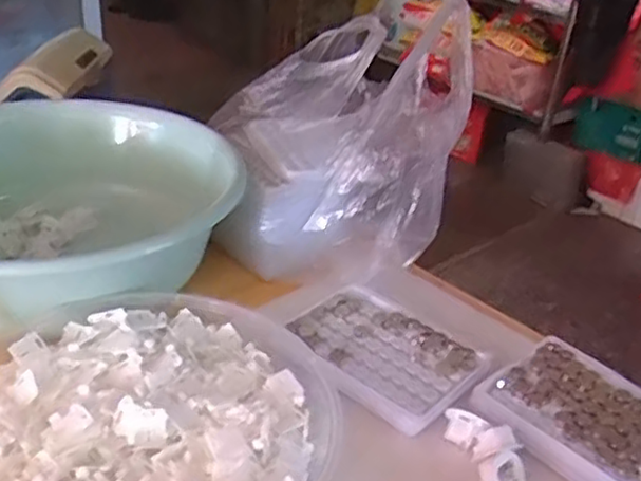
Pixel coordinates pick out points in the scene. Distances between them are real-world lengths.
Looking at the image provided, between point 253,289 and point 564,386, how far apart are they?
27.1 cm

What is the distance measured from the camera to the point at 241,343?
495 millimetres

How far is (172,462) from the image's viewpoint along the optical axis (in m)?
0.40

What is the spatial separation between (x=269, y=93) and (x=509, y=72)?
1.95 metres

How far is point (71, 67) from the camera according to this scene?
1074 millimetres

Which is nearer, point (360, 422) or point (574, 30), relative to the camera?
point (360, 422)

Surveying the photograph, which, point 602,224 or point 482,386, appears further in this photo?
point 602,224

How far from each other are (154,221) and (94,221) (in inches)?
2.41

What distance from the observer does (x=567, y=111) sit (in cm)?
245.2

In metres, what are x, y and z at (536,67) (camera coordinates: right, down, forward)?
(0.745, -0.596, 2.469)

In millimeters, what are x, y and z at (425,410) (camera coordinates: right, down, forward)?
(66, 108, 459)

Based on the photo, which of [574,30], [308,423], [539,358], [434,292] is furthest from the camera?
[574,30]

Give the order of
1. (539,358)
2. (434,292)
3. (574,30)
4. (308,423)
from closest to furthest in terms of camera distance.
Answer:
(308,423) < (539,358) < (434,292) < (574,30)

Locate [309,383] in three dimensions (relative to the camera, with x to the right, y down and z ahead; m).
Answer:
(-0.007, 0.088, 0.449)

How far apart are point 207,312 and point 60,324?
3.91 inches

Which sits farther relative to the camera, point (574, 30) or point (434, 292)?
point (574, 30)

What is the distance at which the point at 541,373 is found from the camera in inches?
19.29

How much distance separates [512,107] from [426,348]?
2.12 m

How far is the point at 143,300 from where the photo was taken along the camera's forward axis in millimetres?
505

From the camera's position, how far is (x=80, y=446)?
0.39 meters

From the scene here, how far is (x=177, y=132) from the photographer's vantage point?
2.165ft

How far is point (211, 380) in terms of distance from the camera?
45.3 centimetres

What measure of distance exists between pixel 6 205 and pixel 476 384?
42.6 cm
